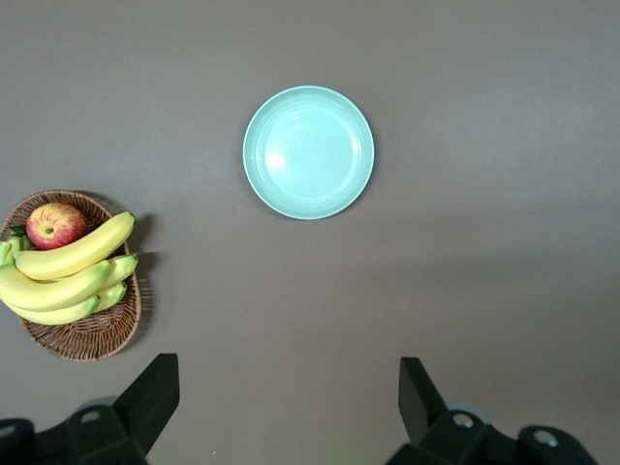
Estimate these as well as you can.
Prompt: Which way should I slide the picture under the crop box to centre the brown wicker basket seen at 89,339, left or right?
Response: right

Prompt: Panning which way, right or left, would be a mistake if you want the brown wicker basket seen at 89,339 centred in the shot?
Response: right

